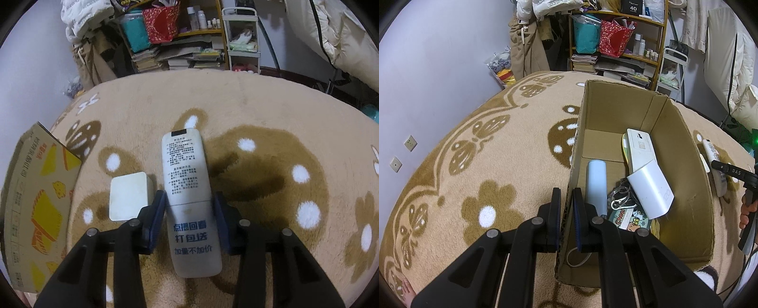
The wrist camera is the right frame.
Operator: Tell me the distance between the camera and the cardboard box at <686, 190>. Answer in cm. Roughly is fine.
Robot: 13 centimeters
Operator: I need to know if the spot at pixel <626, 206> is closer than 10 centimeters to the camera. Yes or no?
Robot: No
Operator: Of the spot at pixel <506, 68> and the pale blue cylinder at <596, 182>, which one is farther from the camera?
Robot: The spot at pixel <506, 68>
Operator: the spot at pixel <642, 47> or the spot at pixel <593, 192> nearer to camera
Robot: The spot at pixel <593, 192>
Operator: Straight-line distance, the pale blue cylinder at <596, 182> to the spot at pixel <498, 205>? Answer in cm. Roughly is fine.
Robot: 15 centimeters
